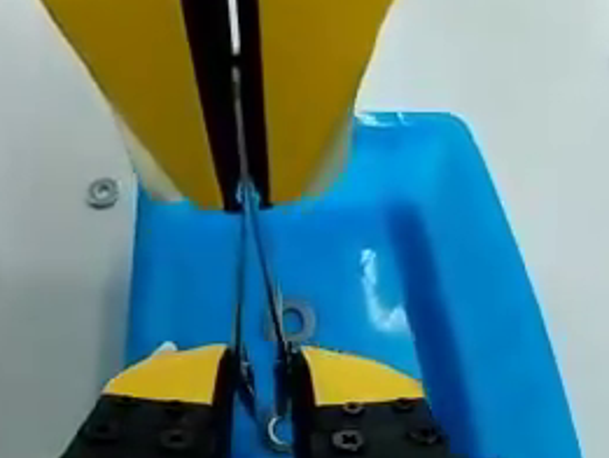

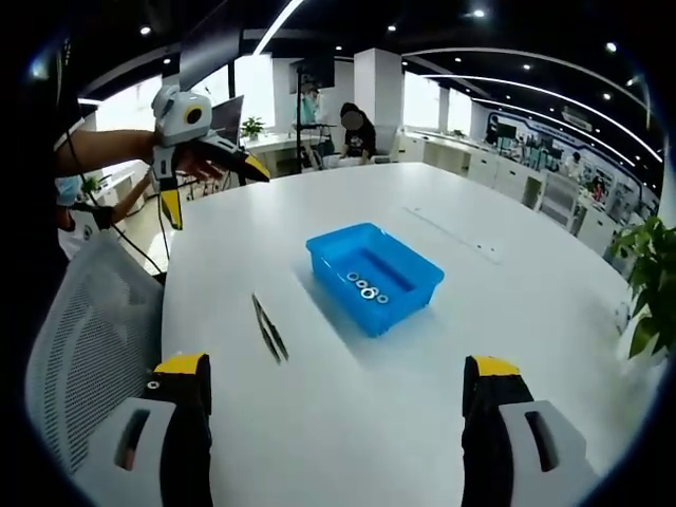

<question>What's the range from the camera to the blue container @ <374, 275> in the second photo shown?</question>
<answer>34.2 cm</answer>
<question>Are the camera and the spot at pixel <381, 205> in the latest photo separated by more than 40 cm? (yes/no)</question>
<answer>yes</answer>
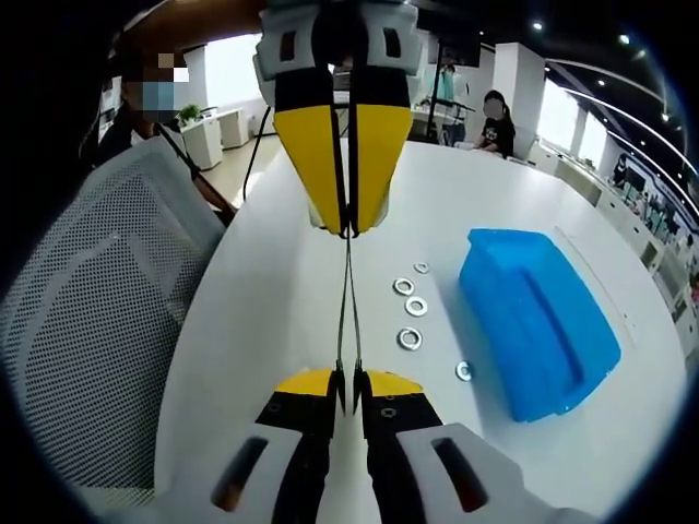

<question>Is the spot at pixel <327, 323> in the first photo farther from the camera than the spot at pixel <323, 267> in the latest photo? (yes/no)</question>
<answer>no</answer>
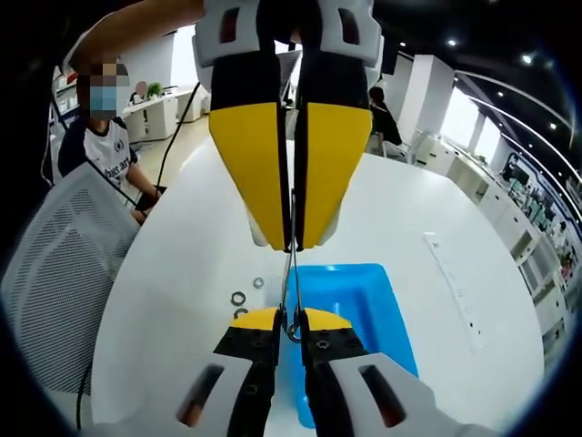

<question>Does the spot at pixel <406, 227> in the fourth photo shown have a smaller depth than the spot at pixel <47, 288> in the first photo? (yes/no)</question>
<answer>no</answer>
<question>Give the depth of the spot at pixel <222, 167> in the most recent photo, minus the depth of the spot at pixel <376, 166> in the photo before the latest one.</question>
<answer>37.7 cm</answer>
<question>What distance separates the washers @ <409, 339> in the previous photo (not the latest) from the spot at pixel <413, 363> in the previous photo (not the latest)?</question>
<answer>2.0 cm</answer>
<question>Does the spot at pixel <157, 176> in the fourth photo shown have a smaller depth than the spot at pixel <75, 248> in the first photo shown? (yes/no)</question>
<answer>no</answer>
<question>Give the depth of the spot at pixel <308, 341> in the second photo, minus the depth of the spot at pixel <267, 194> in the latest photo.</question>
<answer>19.0 cm</answer>
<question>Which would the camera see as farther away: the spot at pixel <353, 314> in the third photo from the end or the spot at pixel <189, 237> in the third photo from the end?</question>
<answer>the spot at pixel <189, 237> in the third photo from the end</answer>
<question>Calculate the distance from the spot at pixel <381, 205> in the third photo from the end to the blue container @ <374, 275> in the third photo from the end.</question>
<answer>28.9 cm</answer>
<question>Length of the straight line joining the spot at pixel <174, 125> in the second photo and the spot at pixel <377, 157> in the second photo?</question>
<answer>220.3 cm</answer>
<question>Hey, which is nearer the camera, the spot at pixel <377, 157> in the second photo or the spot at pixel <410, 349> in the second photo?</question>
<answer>the spot at pixel <410, 349> in the second photo</answer>
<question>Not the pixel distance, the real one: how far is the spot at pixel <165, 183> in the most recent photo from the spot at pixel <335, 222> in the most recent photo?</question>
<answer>207.8 cm</answer>
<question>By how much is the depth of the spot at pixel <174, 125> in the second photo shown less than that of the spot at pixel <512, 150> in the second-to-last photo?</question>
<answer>143.1 cm</answer>
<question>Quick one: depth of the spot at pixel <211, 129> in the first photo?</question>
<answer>6.0 cm</answer>
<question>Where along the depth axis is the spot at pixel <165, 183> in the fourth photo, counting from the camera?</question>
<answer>162.7 cm</answer>
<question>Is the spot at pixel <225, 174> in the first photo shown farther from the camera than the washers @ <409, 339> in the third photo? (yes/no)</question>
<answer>no</answer>
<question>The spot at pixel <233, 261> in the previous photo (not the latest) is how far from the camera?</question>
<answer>22.1 cm</answer>
